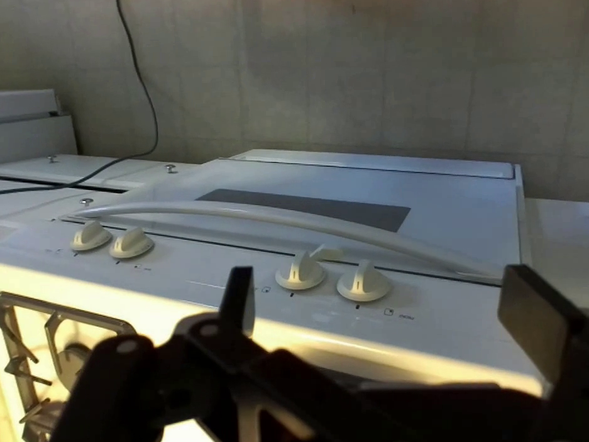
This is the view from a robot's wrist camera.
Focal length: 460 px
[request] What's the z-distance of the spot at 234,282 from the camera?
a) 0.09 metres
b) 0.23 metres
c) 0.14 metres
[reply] c)
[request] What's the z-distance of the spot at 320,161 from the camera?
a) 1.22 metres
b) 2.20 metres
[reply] a)
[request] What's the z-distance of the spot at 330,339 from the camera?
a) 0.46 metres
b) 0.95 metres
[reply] a)
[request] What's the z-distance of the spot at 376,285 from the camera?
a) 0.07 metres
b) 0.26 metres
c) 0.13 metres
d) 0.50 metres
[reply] d)
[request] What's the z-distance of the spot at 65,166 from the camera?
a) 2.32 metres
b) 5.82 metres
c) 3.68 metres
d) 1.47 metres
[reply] d)
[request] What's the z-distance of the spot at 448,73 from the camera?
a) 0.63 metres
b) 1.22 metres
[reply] b)
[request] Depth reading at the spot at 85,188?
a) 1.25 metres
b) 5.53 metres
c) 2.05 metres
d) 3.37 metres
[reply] a)
